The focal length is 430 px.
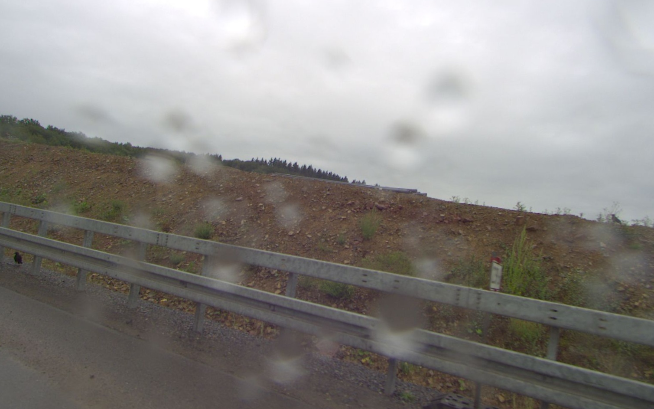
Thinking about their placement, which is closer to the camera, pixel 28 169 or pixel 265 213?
pixel 265 213

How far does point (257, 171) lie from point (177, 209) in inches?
147

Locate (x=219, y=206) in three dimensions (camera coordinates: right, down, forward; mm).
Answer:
(-3784, 68, 14966)

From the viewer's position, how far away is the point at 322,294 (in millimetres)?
10164

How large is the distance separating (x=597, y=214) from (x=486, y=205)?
2700 millimetres

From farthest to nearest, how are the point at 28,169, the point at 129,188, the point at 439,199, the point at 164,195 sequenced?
the point at 28,169 > the point at 129,188 > the point at 164,195 > the point at 439,199

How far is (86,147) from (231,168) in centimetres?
948

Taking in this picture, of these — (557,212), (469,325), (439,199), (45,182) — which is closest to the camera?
(469,325)

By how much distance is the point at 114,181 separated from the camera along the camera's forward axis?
62.1 feet

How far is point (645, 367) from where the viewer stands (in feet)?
24.2

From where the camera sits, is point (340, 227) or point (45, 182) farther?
point (45, 182)

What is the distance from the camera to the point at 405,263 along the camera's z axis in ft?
34.9

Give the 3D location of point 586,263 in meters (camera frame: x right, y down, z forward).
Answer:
(5.84, 1.28, 9.82)

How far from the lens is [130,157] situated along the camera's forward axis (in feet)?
70.5

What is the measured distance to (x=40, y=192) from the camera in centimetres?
1890

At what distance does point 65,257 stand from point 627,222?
12.3 metres

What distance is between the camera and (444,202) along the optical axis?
42.9 ft

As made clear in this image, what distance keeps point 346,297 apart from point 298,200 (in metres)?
5.32

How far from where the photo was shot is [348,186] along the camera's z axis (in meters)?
15.1

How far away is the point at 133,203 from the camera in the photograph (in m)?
16.5

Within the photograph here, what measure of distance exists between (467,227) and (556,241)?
2115 mm

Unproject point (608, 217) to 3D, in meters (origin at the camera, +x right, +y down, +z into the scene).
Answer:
(7.20, 0.32, 11.22)

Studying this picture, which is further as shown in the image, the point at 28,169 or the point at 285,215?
the point at 28,169
